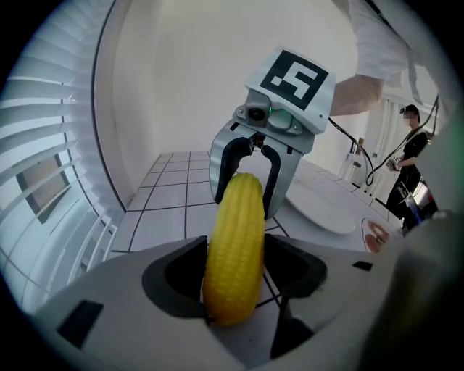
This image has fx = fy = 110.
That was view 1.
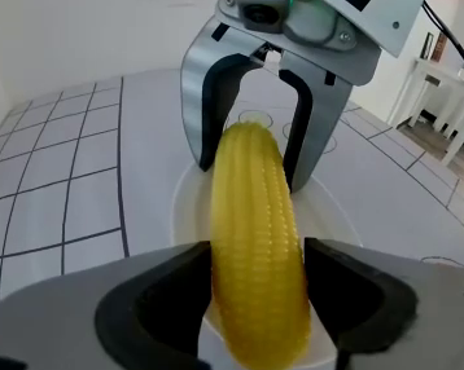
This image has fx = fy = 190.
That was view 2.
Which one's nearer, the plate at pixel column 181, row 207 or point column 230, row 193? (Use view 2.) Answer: point column 230, row 193
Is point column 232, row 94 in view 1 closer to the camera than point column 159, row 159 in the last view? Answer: no
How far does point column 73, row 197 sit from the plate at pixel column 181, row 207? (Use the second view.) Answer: roughly 10.7 centimeters
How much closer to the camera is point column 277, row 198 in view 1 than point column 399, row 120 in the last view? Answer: 106.2 centimeters
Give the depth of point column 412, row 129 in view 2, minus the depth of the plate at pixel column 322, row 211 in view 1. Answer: 122.8 centimeters
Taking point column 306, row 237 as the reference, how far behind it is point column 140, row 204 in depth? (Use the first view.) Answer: roughly 2.5 centimeters
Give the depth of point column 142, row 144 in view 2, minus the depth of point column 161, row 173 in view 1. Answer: -3.6 centimeters
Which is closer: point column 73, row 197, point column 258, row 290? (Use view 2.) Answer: point column 258, row 290
